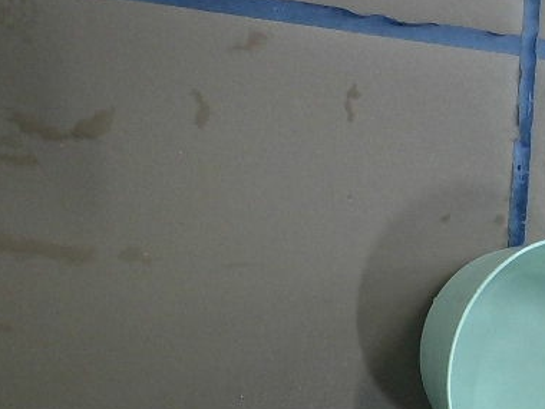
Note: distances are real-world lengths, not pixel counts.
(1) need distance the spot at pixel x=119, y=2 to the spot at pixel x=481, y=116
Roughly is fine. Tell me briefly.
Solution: roughly 7 inches
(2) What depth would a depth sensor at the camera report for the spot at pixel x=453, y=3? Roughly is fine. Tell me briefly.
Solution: The camera is 13 inches from the spot at pixel x=453, y=3.
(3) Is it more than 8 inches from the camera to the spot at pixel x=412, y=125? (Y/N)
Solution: Y
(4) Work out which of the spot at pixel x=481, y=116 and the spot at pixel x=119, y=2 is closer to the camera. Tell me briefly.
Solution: That's the spot at pixel x=119, y=2.
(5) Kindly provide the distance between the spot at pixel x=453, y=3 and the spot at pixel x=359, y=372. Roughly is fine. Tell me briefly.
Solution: roughly 7 inches
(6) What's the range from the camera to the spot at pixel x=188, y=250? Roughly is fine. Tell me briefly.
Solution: Somewhere near 11 inches.
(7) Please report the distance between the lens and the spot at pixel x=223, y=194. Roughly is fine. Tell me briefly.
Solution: It's roughly 11 inches from the lens.
